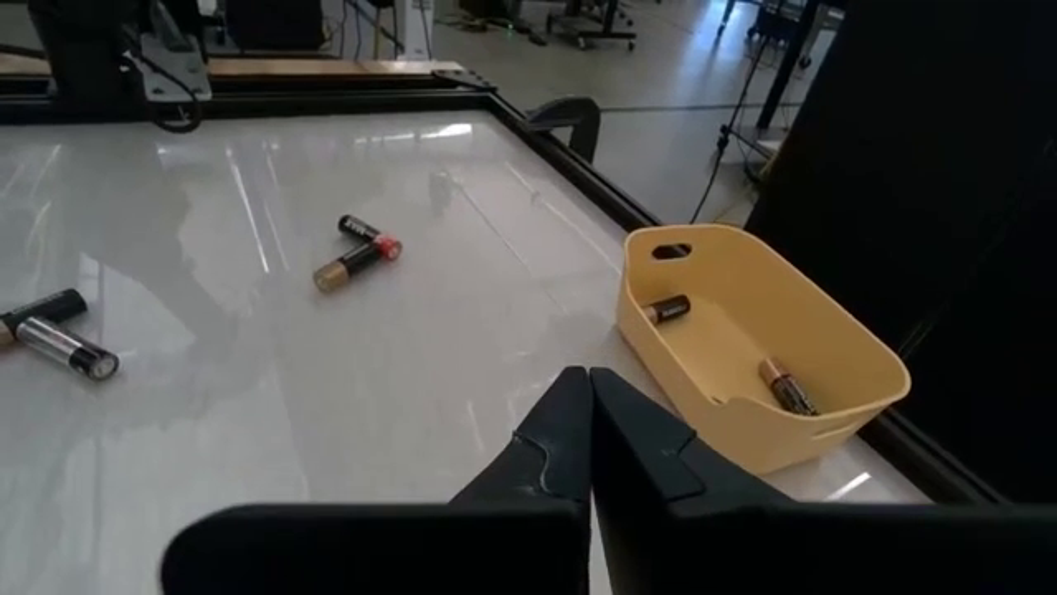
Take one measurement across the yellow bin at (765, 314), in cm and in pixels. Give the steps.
Physical size ≈ 15.9 cm
Edge pixels: (626, 244), (847, 438)
Size in pixels = √((847 − 626)² + (438 − 244)²) = 294 px
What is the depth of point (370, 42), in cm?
306.5
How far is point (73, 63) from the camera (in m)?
0.42
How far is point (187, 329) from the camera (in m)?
0.29
